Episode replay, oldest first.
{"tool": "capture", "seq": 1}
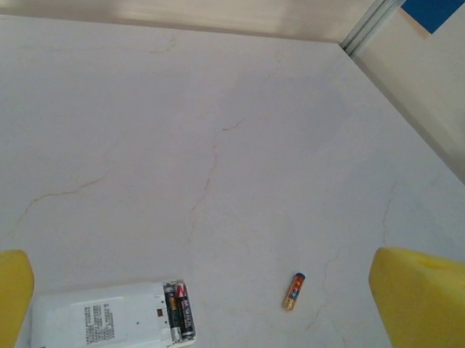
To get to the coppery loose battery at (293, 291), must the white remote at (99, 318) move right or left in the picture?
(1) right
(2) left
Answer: (1) right
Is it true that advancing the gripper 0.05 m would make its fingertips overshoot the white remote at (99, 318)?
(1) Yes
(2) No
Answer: (2) No
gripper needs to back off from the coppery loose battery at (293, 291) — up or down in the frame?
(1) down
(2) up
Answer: (2) up
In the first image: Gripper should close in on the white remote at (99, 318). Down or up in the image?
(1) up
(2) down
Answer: (2) down
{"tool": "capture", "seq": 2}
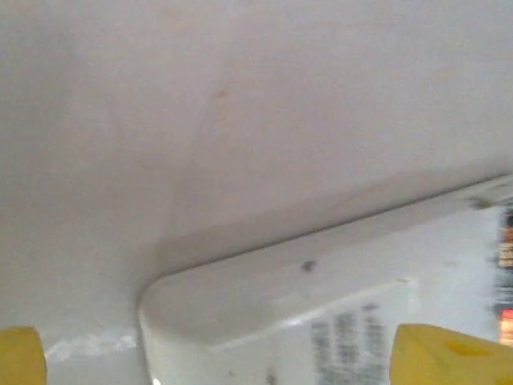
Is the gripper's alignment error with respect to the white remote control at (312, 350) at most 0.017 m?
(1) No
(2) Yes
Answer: (1) No
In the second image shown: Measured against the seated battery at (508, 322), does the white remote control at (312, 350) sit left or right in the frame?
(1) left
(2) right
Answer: (1) left
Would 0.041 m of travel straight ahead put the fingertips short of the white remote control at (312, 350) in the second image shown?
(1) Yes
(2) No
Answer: (2) No
